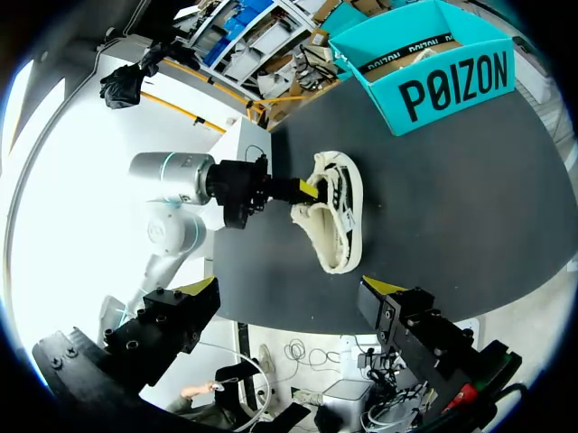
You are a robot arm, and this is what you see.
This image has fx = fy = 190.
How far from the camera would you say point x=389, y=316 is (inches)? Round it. Approximately 3 in.
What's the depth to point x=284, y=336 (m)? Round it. Approximately 1.30 m.
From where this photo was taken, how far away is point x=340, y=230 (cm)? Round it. Approximately 33 cm.
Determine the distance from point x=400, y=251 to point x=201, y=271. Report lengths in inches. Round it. Approximately 47 in.
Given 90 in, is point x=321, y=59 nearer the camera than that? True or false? True.
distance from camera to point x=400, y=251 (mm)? Approximately 291 mm.
